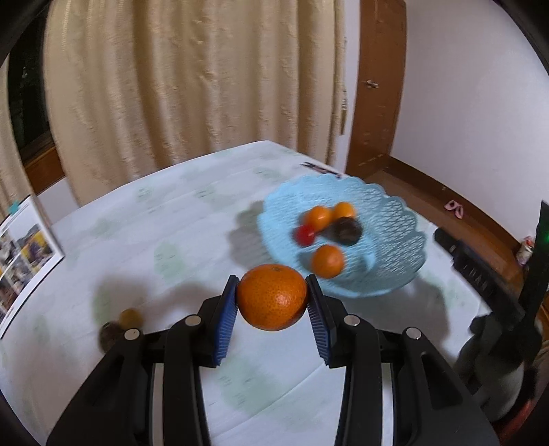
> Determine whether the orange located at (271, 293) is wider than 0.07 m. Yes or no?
no
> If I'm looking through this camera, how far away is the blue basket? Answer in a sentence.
I'd estimate 0.251 m.
